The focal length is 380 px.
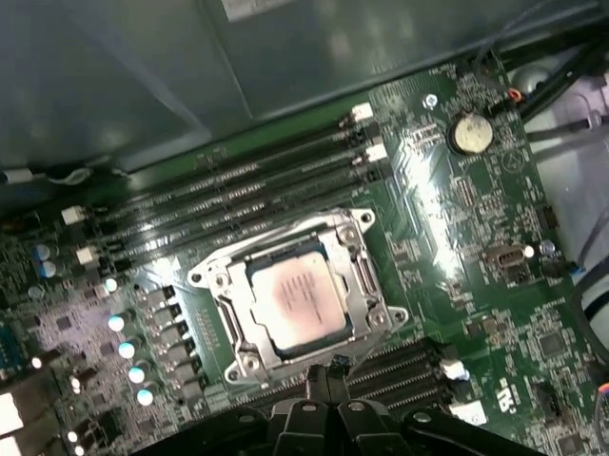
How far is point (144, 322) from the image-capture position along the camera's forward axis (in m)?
0.201

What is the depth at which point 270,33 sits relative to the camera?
0.358 ft

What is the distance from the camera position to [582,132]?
21.7cm

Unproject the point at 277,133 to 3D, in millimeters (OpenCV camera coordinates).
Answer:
(-14, -52, 197)

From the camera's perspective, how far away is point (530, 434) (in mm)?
209

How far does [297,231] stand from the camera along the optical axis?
19.7 cm

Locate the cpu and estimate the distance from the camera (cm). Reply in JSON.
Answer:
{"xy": [296, 302], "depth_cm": 19.4}

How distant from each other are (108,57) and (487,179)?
7.25 inches

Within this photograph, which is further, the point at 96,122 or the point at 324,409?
the point at 96,122

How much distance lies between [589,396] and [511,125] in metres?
0.157

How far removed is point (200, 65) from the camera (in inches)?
4.48

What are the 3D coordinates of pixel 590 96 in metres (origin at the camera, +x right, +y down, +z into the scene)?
(0.168, -0.080, 0.218)

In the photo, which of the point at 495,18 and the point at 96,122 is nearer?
the point at 96,122

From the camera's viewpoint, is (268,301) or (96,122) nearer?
(96,122)

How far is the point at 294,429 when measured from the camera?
0.303ft

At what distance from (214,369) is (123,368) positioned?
49 millimetres

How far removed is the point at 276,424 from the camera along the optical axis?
0.099 metres

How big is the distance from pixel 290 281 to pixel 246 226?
3.7cm
